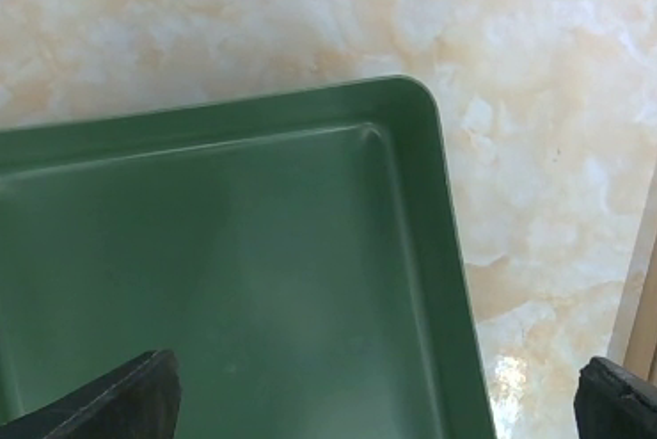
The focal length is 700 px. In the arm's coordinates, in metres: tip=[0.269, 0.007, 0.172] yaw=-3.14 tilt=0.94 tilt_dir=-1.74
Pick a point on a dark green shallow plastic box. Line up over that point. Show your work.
Dark green shallow plastic box: at (182, 109)
Spot straight below the gripper: (294, 350)
Error right in the image ≈ -0.045 m
Error up in the image ≈ 0.085 m
Image right, in the arm's axes = (cos(yaw), sin(yaw)) = (cos(-3.14), sin(-3.14)) = (-1.000, -0.002)
Image up, in the arm's axes = (-sin(yaw), cos(yaw)) = (0.002, -1.000)
Move = error right · image right + error up · image up = -0.045 · (-1.000, -0.002) + 0.085 · (0.002, -1.000) = (0.045, -0.085) m
Target = tip + move = (0.269, 0.007) + (0.045, -0.085) = (0.314, -0.078) m
Length of the move = √(0.045² + (-0.085)²) = 0.096 m
Lined up before moving (within 0.02 m)? 0.096 ≥ 0.02, so no
